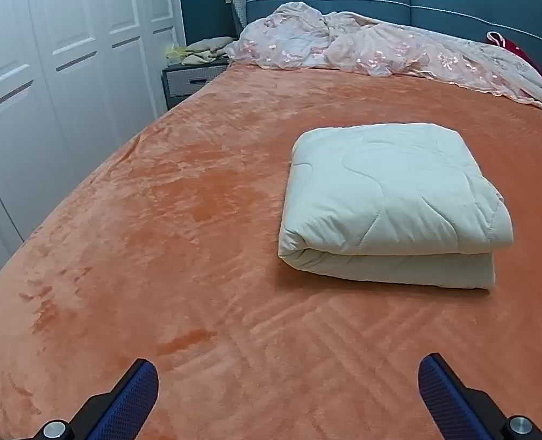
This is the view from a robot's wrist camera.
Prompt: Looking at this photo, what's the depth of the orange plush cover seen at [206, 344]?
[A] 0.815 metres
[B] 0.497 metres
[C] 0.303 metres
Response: C

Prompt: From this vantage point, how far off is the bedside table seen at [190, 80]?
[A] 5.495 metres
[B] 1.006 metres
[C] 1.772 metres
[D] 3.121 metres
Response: C

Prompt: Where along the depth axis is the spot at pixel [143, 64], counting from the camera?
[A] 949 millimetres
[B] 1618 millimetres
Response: B

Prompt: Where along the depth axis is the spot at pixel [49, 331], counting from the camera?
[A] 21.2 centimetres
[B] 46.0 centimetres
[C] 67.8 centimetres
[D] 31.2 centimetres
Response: D

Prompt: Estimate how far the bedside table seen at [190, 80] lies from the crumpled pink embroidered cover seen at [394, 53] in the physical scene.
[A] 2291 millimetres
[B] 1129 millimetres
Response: B

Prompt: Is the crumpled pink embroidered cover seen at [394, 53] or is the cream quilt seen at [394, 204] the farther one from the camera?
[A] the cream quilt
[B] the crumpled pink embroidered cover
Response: B

